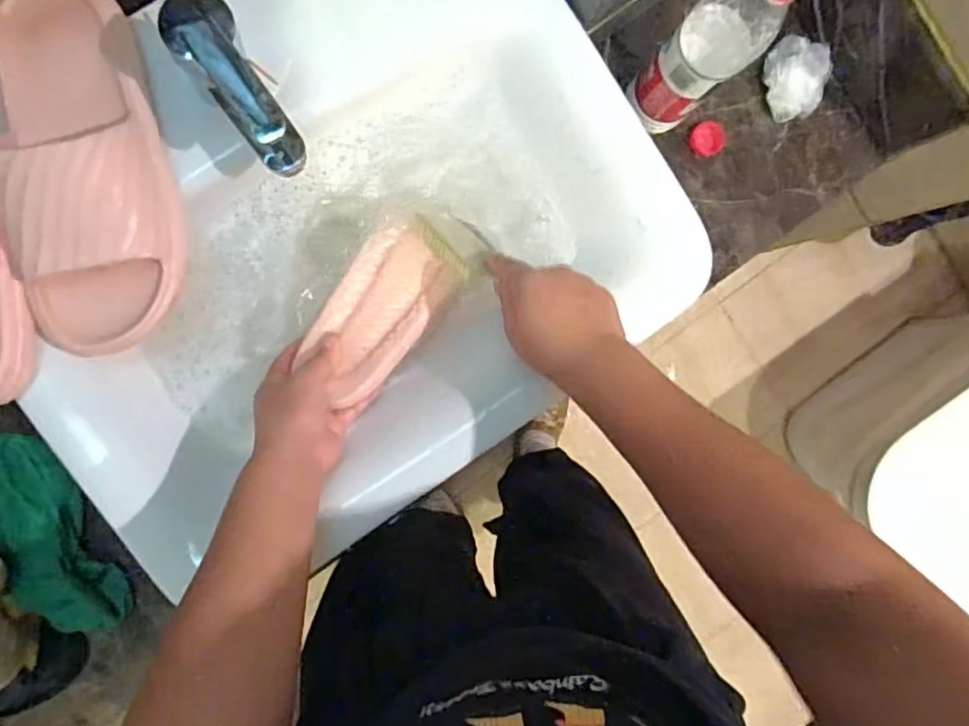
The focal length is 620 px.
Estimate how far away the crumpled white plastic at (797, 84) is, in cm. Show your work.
Opposite edges: (791, 33), (791, 120)
True size ≈ 8.8 cm
Size in the image = 120 - 33 = 87 px
Distance = focal length * true size / size in the image = 620 * 8.8 / 87 = 62.7 cm
